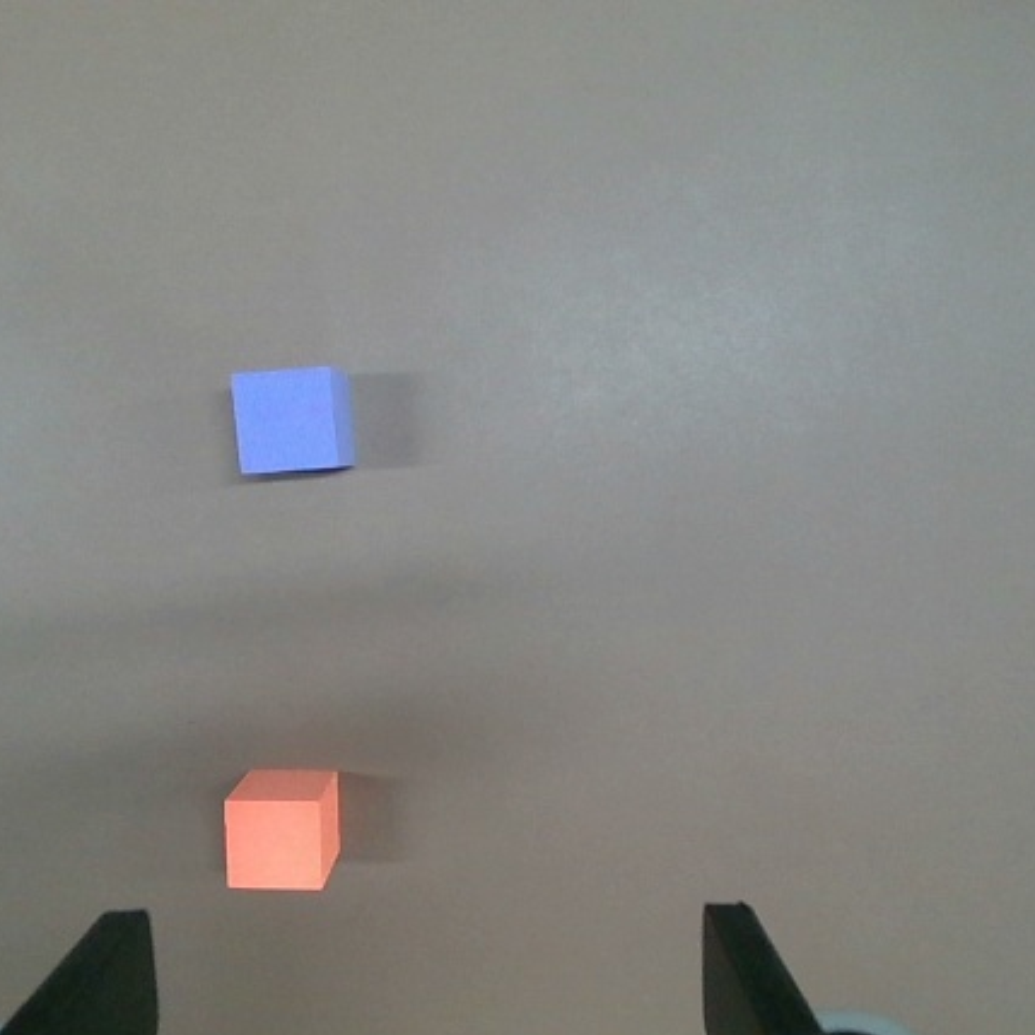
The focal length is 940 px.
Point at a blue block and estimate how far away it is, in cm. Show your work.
Position in the image: (288, 411)
Endpoints: (289, 371), (296, 469)
Size in pixels = √((296 − 289)² + (469 − 371)²) = 98 px
True size ≈ 5.8 cm
Distance from the camera = focal length × true size ÷ size in pixels = 940 × 5.8 ÷ 98 = 55.6 cm
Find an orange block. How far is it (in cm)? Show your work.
Position in the image: (283, 809)
Endpoints: (282, 770), (282, 889)
Size in pixels = 889 − 770 = 119 px
True size ≈ 7.8 cm
Distance from the camera = focal length × true size ÷ size in pixels = 940 × 7.8 ÷ 119 = 61.6 cm
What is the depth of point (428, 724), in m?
0.643
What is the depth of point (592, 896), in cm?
65.9
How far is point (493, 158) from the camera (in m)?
0.582
